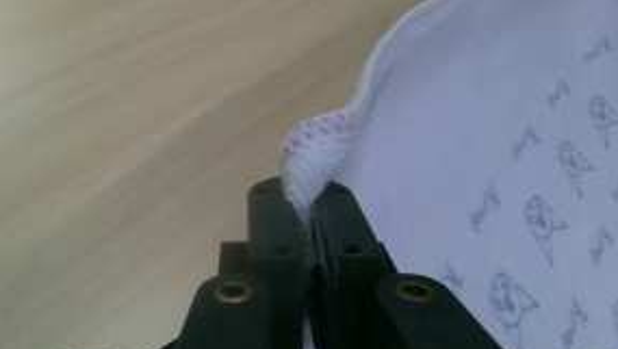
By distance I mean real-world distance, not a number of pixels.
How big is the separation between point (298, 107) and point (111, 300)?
141 millimetres

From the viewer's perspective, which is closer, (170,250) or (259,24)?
(170,250)

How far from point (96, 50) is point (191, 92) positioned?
0.053m

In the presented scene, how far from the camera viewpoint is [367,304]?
77 millimetres

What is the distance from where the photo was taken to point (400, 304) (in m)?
0.070

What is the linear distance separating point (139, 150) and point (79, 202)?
0.121ft

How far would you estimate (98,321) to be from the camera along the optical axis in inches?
5.84

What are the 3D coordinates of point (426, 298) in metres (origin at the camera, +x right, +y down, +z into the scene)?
(0.017, 0.018, 0.072)

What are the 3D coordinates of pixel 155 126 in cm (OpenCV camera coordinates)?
(-7.1, -2.2, 21.0)

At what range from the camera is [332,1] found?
0.342 meters

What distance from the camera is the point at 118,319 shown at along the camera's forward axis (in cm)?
15.1

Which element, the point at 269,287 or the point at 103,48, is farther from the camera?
the point at 103,48

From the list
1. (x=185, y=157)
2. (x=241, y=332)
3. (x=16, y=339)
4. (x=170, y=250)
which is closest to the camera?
(x=241, y=332)

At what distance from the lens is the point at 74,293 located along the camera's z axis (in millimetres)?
151

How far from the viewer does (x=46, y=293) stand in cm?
14.7

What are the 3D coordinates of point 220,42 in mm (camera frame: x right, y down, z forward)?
(-51, -76, 267)

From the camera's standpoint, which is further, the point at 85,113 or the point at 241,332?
the point at 85,113

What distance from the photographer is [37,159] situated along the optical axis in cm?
17.8

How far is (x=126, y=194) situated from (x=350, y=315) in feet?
0.435

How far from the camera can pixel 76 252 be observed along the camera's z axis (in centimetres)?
16.0

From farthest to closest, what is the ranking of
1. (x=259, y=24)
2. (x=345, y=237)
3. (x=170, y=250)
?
(x=259, y=24), (x=170, y=250), (x=345, y=237)
